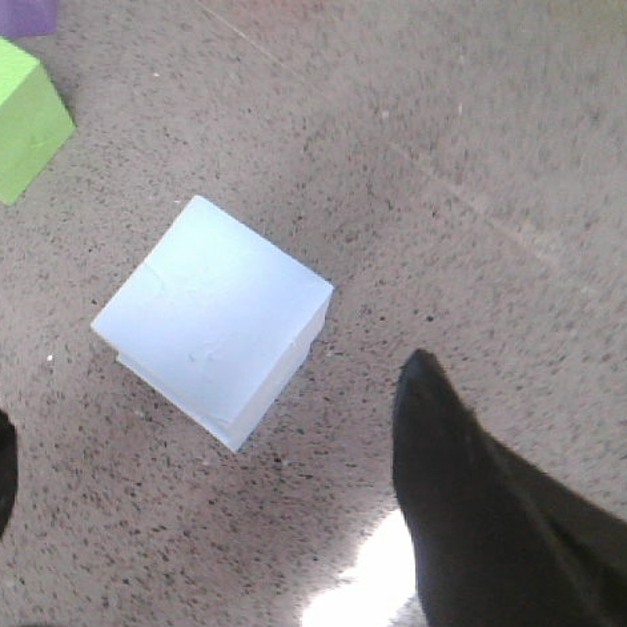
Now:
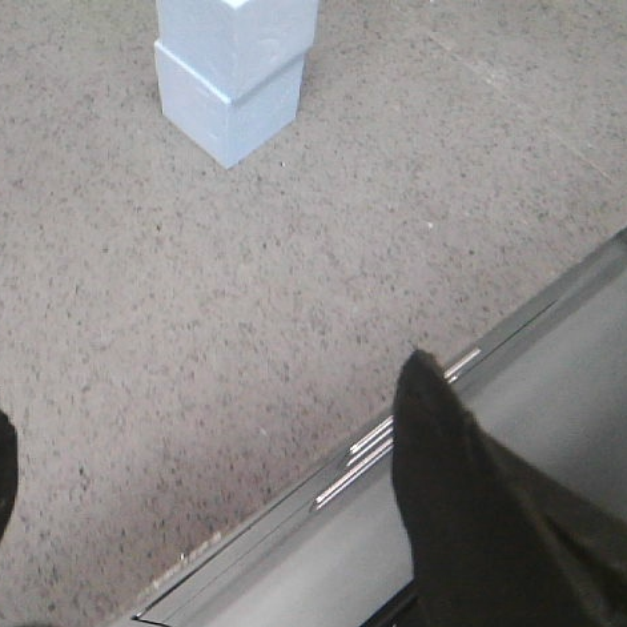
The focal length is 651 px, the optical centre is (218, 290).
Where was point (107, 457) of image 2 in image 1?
out of view
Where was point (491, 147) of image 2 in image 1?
[558, 361]
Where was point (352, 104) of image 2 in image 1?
[372, 321]
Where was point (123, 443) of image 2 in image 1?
out of view
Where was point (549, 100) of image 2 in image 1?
[620, 274]
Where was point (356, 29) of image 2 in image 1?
[358, 199]
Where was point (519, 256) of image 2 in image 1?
hidden
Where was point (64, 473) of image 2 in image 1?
out of view
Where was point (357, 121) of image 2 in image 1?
[383, 348]
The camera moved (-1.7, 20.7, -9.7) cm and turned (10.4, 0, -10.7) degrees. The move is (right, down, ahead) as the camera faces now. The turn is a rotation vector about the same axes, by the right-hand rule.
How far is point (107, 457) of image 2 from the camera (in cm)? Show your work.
Match in image 1: out of view, so can't triangulate
Depth by eye: about 31.5 cm
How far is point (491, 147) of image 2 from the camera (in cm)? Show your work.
Match in image 1: (558, 361)
Lens distortion: small
Corrected for the turn = (558, 361) rotated by (-10.4, 0, 10.7) degrees = (543, 550)
Disparity in y = 550 - 147 = 403 px
Pixels from centre = 550 - 290 = 260 px
Depth = (focal length * move down - pixels from centre * move ahead) / disparity = (651 * 20.7 - 260 * (-9.7)) / 403 = (13475.7 - (-2522)) / 403 = 15997.7 / 403 = 39.7 cm
